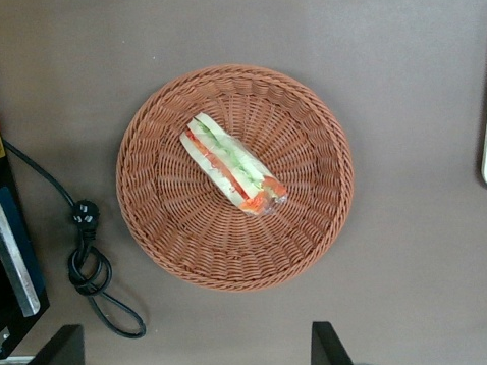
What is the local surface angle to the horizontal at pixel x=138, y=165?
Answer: 61°.
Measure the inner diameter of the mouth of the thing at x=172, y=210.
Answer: 28 cm.
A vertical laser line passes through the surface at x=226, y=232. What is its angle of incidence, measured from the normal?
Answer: 5°.
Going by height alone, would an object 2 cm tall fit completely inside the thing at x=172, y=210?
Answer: Yes.
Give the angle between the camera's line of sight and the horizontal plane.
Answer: 74°.
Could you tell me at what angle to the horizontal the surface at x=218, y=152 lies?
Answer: 51°.
